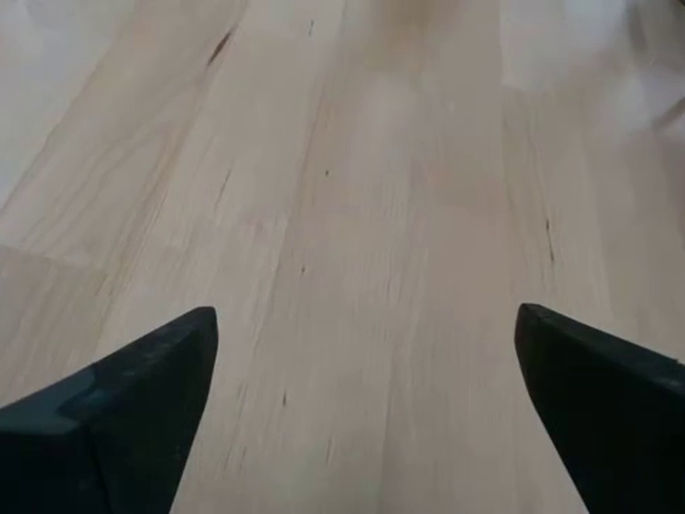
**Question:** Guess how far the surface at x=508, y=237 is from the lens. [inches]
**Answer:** approximately 8.0 inches

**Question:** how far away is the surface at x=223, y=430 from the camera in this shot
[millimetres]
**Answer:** approximately 134 millimetres

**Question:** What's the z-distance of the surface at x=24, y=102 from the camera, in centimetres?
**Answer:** approximately 16.8 centimetres

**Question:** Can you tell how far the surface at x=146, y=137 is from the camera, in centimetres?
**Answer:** approximately 17.5 centimetres

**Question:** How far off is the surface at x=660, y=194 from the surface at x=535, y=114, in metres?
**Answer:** approximately 0.074 metres

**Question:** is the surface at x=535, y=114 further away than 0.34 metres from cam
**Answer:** nope

